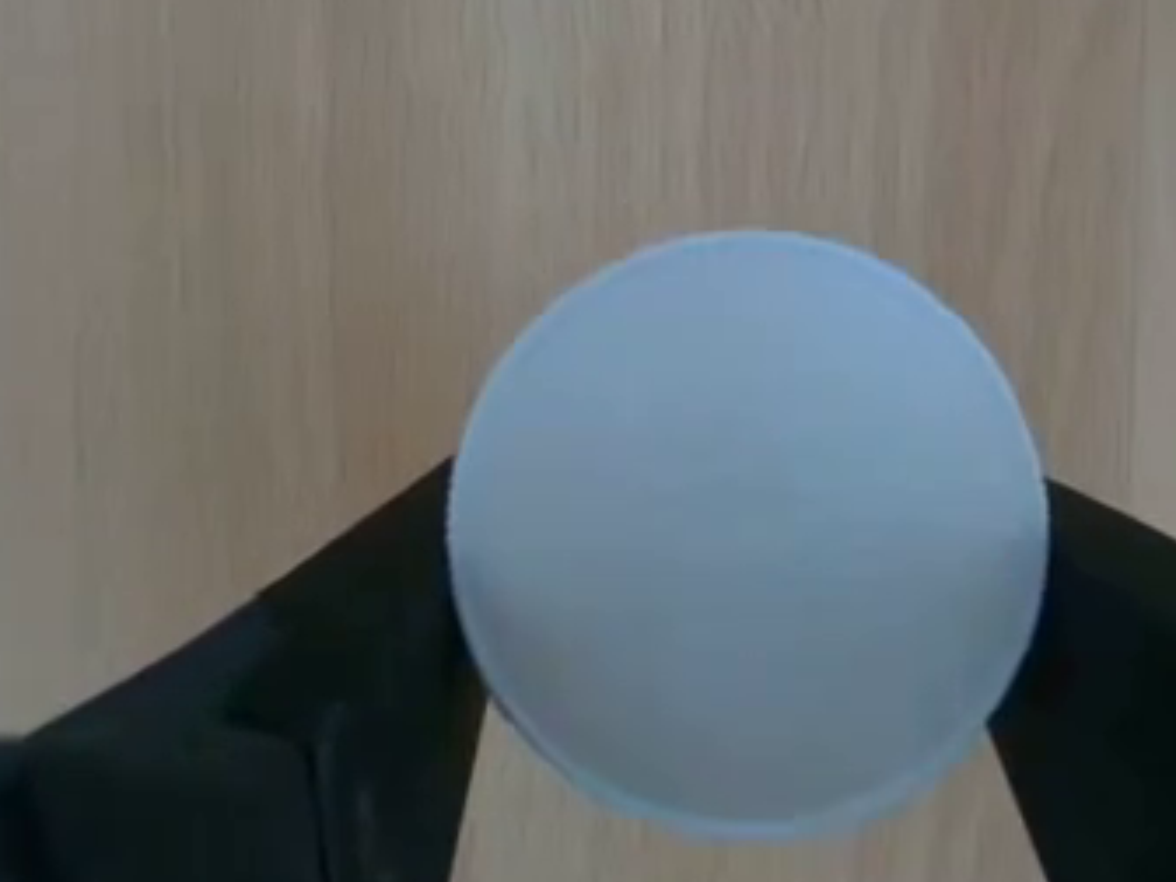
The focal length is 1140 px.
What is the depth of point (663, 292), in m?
0.089
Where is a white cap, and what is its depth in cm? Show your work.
Position in the image: (747, 498)
Opposite edges: (747, 232), (747, 834)
Apparent size = 834 - 232 = 602 px
Real size: about 4.6 cm
Distance from the camera = focal length * real size / apparent size = 1140 * 4.6 / 602 = 8.7 cm
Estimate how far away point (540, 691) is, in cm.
8.6
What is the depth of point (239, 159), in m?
0.149
